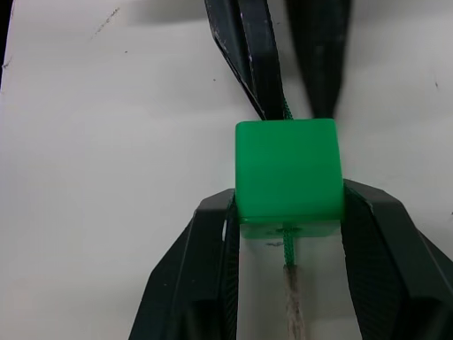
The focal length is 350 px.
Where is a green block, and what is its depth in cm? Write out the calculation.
Location: (287, 175)
Endpoints: (287, 120), (290, 229)
Size in pixels = sqrt((290 - 287)**2 + (229 - 120)**2) = 109 px
Actual size ~ 2.8 cm
Depth = focal length * actual size / size in pixels = 350 * 2.8 / 109 = 9.0 cm
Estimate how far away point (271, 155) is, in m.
0.087
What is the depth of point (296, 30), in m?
0.108
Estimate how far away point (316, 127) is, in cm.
8.9
